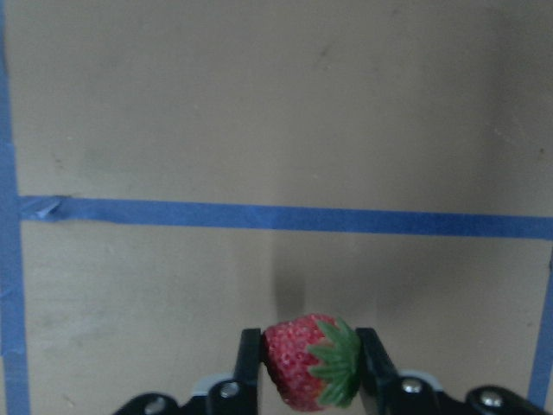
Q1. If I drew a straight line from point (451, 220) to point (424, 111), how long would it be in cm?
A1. 4.8

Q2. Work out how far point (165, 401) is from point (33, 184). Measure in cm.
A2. 10.4

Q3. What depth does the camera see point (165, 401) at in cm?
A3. 10.6

